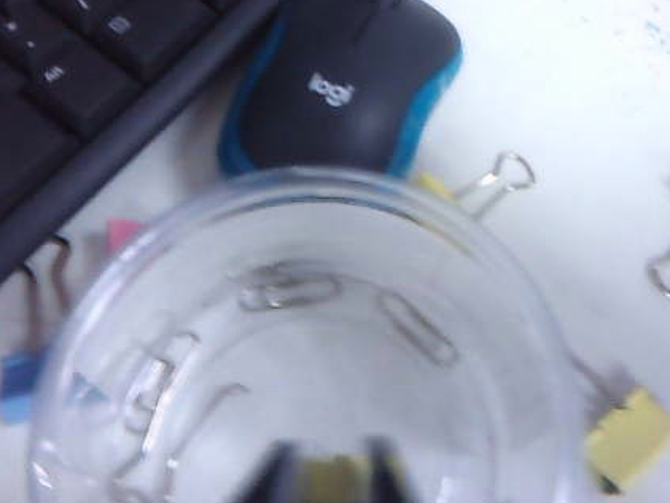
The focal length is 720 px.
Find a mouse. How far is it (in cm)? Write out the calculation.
Location: (349, 74)
Opposite edges: (257, 53), (420, 135)
Apparent size = sqrt((420 - 257)^2 + (135 - 53)^2) = 182 px
Actual size: about 5.2 cm
Depth = focal length * actual size / apparent size = 720 * 5.2 / 182 = 20.6 cm
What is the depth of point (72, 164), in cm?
19.6
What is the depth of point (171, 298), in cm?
17.5
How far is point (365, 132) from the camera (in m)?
0.19
